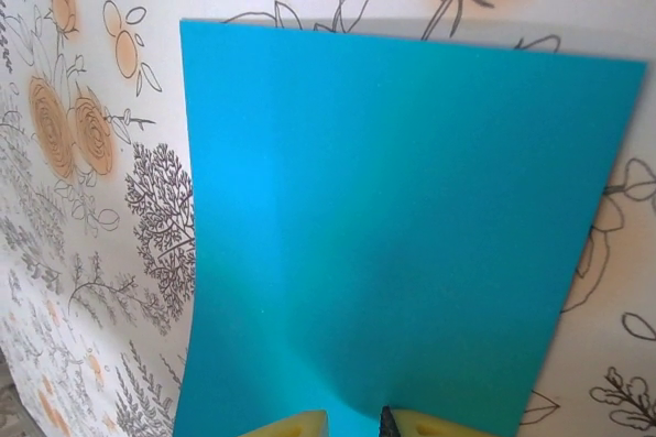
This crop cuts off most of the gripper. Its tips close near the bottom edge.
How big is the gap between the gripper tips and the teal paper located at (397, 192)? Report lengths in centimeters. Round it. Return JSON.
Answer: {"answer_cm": 5}
